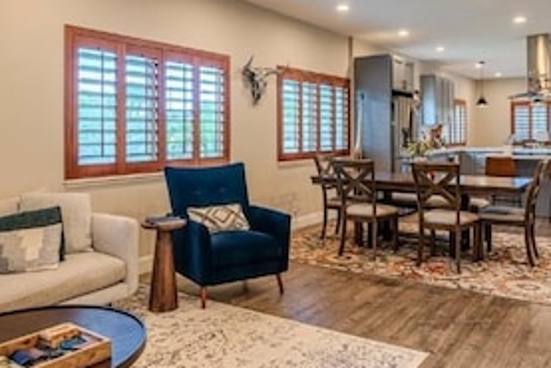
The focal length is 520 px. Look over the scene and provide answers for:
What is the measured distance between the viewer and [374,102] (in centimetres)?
807

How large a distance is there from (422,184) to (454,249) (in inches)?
31.8

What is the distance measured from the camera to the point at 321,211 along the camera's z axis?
748 cm

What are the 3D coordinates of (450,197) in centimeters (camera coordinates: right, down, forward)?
(168, 11, 489)

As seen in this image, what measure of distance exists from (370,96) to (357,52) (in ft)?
2.81

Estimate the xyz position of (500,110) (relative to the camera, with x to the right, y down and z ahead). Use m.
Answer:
(6.28, -2.08, 13.92)

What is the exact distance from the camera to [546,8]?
240 inches

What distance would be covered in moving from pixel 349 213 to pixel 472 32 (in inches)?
164

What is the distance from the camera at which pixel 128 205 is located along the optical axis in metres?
5.02

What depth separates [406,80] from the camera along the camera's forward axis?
8642 millimetres

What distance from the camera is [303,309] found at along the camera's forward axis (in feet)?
13.3

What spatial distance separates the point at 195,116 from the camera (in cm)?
561

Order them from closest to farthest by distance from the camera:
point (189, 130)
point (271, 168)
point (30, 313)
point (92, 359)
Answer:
point (92, 359)
point (30, 313)
point (189, 130)
point (271, 168)

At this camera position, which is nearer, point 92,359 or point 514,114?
point 92,359

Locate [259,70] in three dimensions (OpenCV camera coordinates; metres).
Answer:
(-0.17, -1.43, 6.35)

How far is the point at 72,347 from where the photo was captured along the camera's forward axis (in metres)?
2.34

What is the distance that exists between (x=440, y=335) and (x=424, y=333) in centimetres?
10

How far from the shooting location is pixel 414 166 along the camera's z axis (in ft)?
16.2

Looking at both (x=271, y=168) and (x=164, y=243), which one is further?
(x=271, y=168)

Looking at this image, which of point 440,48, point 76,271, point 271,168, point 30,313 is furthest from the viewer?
point 440,48

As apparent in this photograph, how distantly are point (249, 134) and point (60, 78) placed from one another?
8.03 ft

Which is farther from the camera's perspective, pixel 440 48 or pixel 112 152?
pixel 440 48

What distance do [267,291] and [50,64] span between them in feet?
8.40
